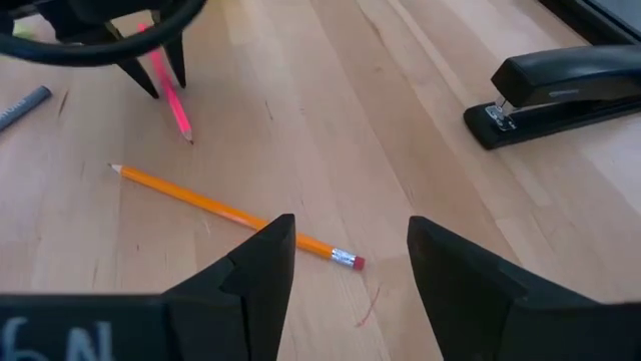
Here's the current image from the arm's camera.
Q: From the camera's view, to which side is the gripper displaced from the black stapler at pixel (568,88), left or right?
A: left
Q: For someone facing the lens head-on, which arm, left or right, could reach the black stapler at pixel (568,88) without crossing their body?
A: left
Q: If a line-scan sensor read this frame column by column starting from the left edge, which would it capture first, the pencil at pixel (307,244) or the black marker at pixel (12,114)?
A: the black marker
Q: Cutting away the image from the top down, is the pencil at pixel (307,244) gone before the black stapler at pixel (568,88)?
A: no
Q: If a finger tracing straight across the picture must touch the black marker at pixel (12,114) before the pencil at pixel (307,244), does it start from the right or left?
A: left
